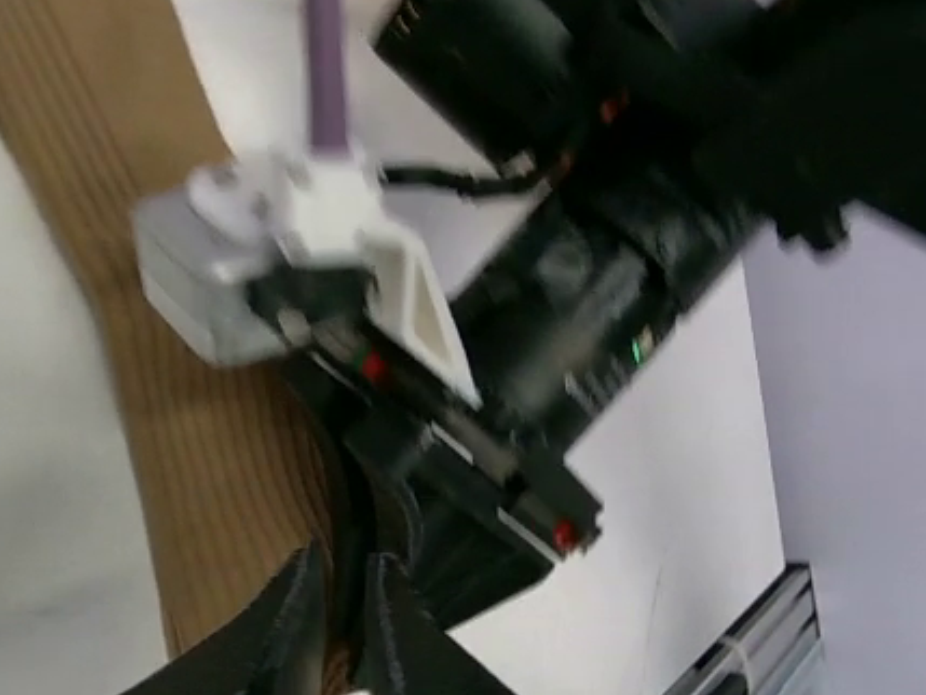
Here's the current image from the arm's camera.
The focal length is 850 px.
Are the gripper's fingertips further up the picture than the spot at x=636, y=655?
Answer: yes
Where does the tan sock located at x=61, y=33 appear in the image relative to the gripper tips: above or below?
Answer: above
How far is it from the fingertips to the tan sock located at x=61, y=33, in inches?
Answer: 7.6 in
